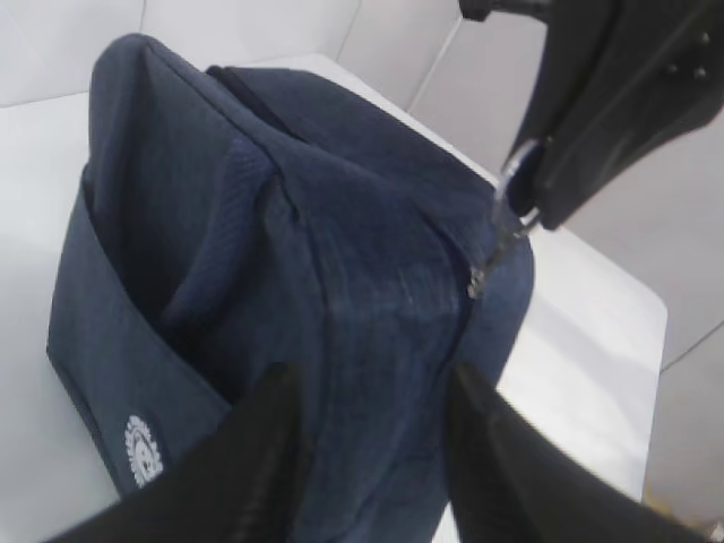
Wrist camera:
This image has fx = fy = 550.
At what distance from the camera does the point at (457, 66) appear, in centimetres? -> 119.6
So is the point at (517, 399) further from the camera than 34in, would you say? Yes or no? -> no
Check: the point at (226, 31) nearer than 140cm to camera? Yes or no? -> yes
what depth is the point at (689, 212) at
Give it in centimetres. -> 110.5
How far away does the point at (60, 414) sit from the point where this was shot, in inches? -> 12.1
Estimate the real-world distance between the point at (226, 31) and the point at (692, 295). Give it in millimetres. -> 1053
